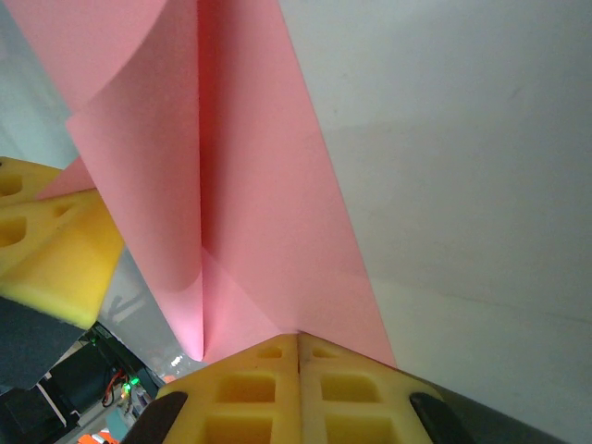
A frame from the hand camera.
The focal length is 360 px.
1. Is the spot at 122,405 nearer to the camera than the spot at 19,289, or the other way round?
The spot at 19,289
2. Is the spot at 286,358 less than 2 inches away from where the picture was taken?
No
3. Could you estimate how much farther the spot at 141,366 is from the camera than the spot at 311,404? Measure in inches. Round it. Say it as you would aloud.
Thirteen inches
